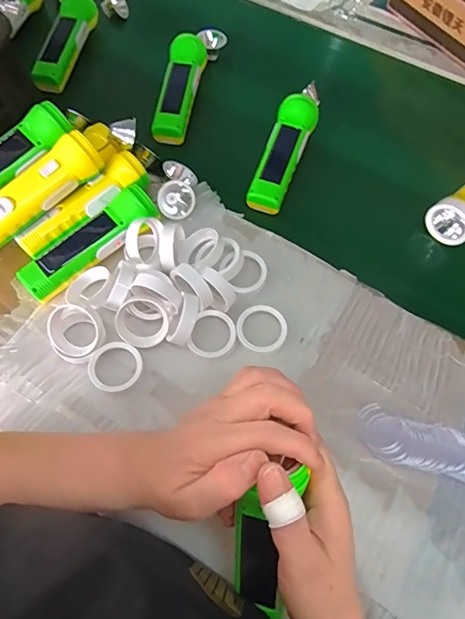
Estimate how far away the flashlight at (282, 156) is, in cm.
54.0
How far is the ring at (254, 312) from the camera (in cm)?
45.5
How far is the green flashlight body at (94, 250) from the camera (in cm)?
47.6
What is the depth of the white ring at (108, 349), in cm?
43.7
